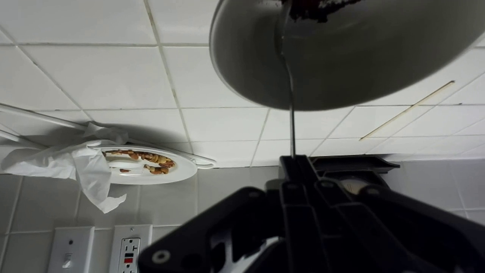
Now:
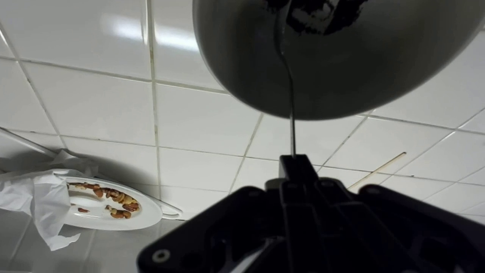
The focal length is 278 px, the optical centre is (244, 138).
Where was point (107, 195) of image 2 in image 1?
[142, 158]
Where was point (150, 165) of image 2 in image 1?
[176, 126]
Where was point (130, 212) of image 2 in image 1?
[167, 168]
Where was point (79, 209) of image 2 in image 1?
[120, 170]
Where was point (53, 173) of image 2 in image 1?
[87, 146]
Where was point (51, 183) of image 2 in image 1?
[88, 155]
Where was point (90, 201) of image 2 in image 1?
[128, 164]
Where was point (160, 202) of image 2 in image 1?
[193, 156]
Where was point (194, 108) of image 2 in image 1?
[209, 66]
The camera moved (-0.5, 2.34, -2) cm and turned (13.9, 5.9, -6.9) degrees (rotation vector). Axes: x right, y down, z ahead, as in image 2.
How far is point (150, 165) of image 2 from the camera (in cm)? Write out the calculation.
Match in image 1: (176, 126)
Lens distortion: small
Corrected for the turn = (176, 126) rotated by (-13.9, -5.9, 6.9) degrees = (141, 184)
Parallax in y = 184 - 165 = 19 px
Pixels from centre = 184 - 138 = 46 px
Depth = (focal length · move down - pixels from centre · move ahead) / parallax = (278 · 2.34 - 46 · (-2)) / 19 = (650.52 - (-92)) / 19 = 742.52 / 19 = 39.1 cm
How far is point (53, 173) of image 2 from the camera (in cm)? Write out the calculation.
Match in image 1: (87, 146)
Lens distortion: small
Corrected for the turn = (87, 146) rotated by (-13.9, -5.9, 6.9) degrees = (37, 195)
Parallax in y = 195 - 173 = 22 px
Pixels from centre = 195 - 138 = 57 px
Depth = (focal length · move down - pixels from centre · move ahead) / parallax = (278 · 2.34 - 57 · (-2)) / 22 = (650.52 - (-114)) / 22 = 764.52 / 22 = 34.8 cm
